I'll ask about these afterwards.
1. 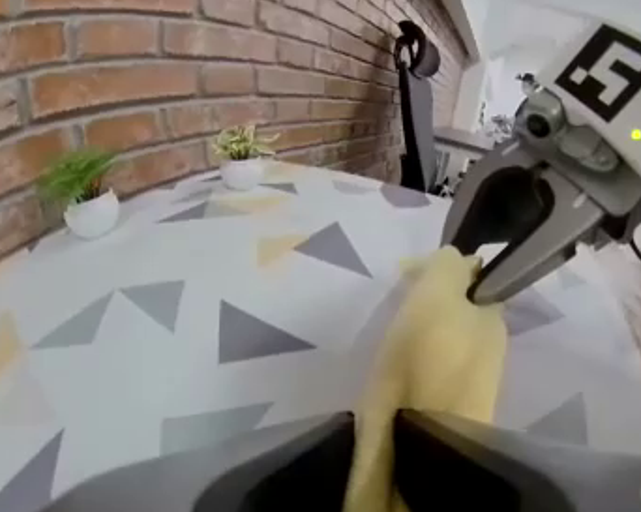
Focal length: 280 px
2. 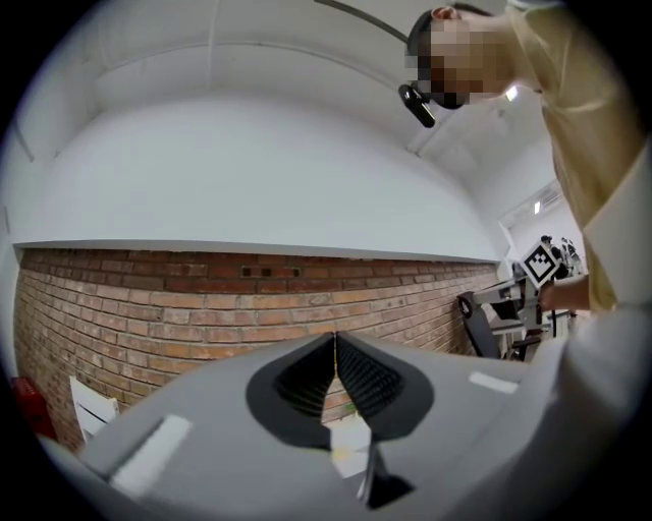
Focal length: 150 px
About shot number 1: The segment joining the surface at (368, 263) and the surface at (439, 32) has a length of 65.0 inches.
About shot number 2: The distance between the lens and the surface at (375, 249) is 24.7 inches.
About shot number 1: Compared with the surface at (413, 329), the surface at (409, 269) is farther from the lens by 4.4 inches.
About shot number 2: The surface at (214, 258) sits 20.3 inches from the camera.
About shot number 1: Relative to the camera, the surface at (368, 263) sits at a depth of 9.9 inches.
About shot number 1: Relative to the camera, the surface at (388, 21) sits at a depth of 30.7 inches.
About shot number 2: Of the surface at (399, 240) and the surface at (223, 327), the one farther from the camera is the surface at (399, 240).
